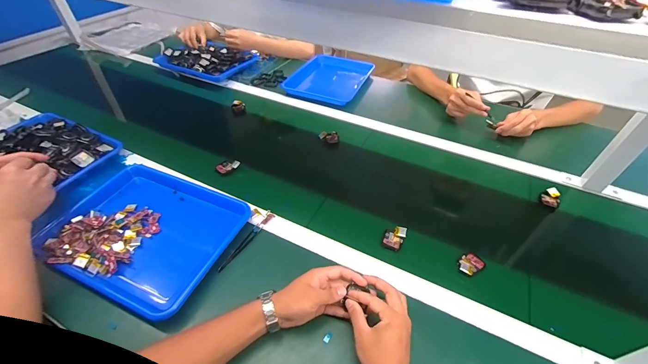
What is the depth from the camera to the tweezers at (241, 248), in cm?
56.6
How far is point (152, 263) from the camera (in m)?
0.56
